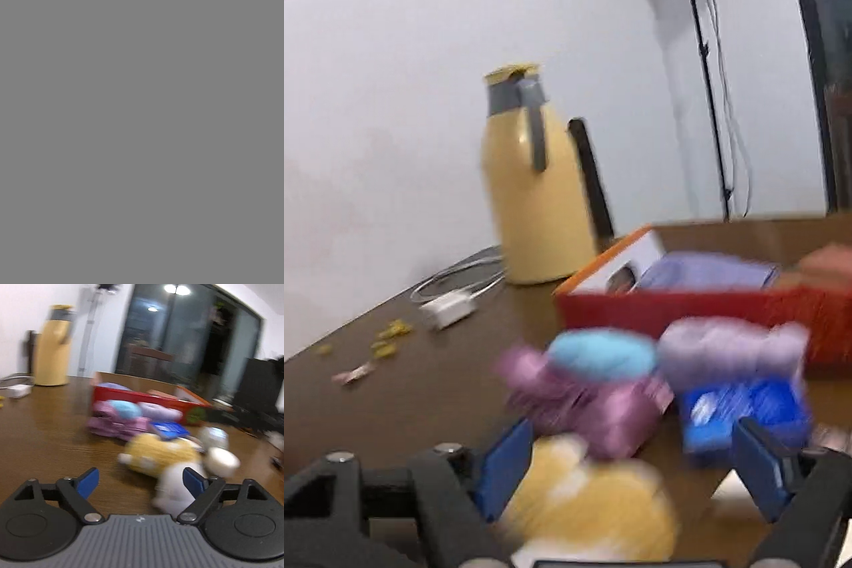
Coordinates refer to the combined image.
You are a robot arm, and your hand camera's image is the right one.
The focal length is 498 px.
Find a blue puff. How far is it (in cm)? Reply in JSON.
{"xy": [604, 356], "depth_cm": 33.1}
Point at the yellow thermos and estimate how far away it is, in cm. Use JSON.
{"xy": [538, 202], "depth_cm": 65.4}
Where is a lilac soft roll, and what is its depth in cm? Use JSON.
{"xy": [731, 349], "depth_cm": 31.8}
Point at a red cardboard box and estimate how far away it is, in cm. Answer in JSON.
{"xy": [764, 309], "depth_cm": 35.0}
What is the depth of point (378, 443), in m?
0.373
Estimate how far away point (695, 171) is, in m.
2.059
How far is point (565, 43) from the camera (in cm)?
126.0
